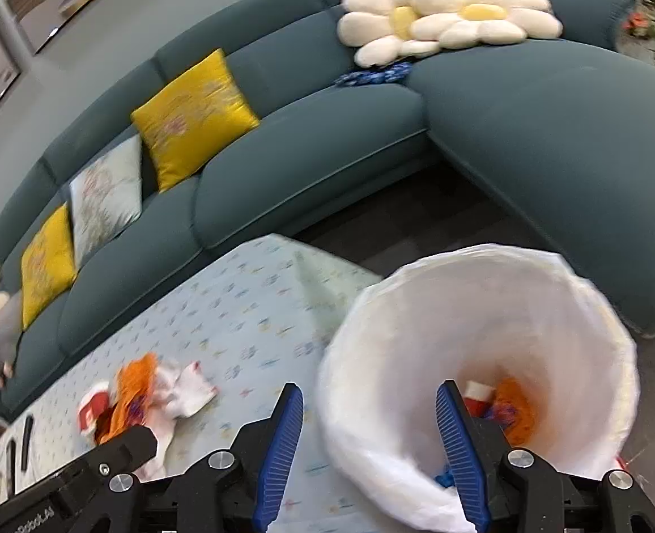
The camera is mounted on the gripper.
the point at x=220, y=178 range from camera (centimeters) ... 97.6
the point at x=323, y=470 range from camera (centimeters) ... 26.1
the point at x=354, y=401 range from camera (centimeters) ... 28.1
